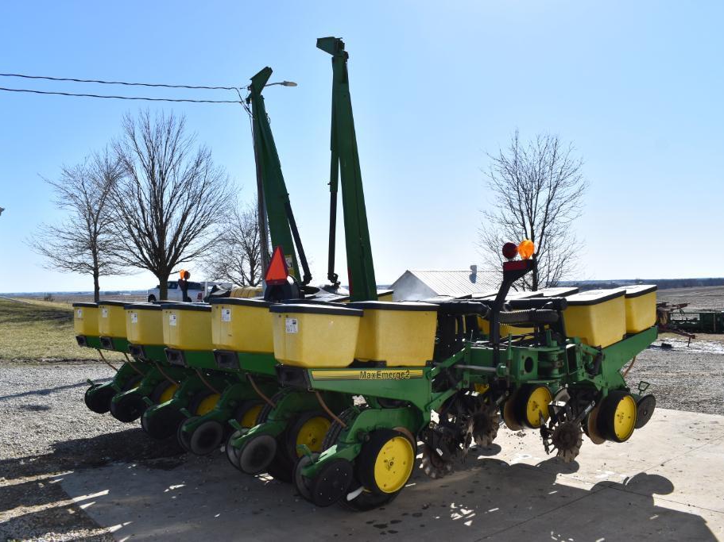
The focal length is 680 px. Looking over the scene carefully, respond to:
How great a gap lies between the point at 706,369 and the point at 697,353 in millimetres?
2813

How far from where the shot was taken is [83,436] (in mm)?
7826

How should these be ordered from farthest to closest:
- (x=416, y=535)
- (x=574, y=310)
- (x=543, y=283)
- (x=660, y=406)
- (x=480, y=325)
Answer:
1. (x=543, y=283)
2. (x=660, y=406)
3. (x=480, y=325)
4. (x=574, y=310)
5. (x=416, y=535)

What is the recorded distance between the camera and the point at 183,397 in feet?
22.7

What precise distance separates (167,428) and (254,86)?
4.79m

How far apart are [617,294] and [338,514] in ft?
10.9

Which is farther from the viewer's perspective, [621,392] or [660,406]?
[660,406]

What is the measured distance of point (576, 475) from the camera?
246 inches

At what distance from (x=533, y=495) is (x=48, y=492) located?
417 centimetres

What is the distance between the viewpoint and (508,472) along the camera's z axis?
6388mm

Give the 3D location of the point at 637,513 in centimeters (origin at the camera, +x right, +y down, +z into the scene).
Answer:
(211, 186, 524)

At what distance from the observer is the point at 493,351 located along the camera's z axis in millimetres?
5622

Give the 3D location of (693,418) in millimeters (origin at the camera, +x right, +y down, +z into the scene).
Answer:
(4045, 1805, 8353)

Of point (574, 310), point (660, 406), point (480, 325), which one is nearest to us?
point (574, 310)

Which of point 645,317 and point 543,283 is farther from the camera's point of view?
point 543,283

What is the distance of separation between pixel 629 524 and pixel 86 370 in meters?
10.7

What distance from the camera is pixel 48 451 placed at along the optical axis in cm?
713

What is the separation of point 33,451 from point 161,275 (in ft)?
59.5

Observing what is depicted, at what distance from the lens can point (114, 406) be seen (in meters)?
7.62

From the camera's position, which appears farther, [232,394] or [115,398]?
[115,398]

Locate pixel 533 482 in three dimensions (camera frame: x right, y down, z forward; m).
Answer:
(1.53, 1.89, 6.08)

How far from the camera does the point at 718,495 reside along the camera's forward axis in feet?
18.3

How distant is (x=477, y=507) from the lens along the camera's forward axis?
5.44m
